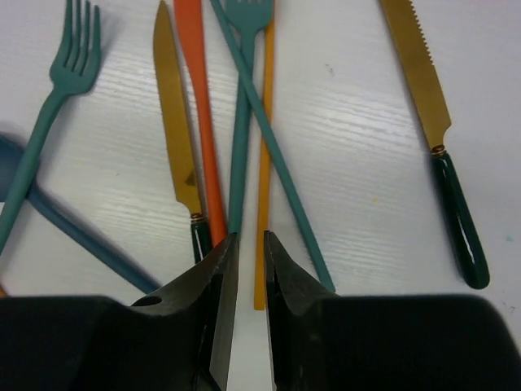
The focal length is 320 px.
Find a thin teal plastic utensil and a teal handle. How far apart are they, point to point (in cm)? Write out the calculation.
Thin teal plastic utensil: pixel (310, 240), depth: about 18.4 cm
Teal handle: pixel (464, 236), depth: about 17.5 cm
Difference across the image: about 8.4 cm
Depth difference = 18.4 - 17.5 = 0.9 cm
Distance = sqrt(difference across the image^2 + depth difference^2) = sqrt(8.4^2 + 0.9^2) = 8.4 cm
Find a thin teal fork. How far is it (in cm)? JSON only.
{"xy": [75, 68], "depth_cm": 17.1}
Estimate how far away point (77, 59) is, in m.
0.170
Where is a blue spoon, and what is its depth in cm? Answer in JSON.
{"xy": [11, 152], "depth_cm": 17.4}
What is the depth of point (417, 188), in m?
0.180
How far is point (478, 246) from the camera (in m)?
0.176
